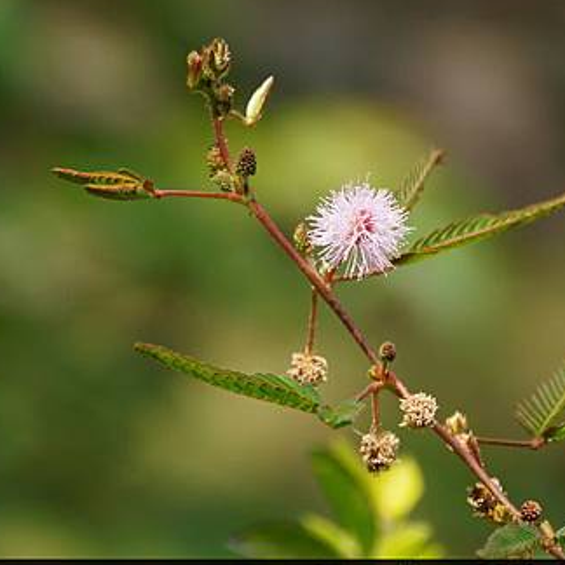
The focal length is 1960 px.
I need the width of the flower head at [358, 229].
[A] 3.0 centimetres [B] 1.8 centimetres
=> [B]
